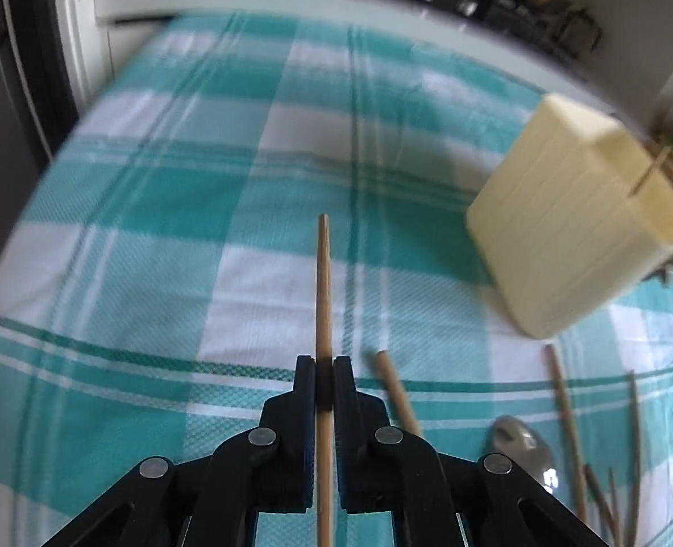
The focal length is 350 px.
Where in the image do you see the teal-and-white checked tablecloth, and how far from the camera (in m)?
[187,220], 0.215 m

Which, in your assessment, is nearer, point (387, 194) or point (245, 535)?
point (245, 535)

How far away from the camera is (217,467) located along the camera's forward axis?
5.9 cm

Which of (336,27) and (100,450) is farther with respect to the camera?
(336,27)

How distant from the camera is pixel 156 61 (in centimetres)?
32.1

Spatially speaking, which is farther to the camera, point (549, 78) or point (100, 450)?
point (549, 78)

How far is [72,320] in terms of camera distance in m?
0.162

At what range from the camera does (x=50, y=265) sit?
0.565ft

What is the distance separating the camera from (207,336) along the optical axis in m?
0.180

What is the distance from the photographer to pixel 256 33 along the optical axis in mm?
391

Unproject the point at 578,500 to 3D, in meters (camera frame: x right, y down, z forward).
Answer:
(0.174, 0.158, 0.164)

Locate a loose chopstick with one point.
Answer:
(397, 397)

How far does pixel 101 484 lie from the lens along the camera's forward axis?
0.403ft

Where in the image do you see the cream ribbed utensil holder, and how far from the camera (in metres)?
(568,220), 0.178 metres

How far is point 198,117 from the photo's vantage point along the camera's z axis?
274 mm

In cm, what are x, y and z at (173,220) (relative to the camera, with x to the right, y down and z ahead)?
(-10.7, -3.6, 21.3)

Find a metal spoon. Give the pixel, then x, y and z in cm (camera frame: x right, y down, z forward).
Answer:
[522, 448], at (11.8, 10.9, 17.8)

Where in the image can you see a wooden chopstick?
[323,289]

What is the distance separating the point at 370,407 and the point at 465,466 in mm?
30

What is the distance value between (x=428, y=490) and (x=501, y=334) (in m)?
0.197

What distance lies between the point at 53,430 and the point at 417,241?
10.42 inches

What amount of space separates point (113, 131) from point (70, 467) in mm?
267
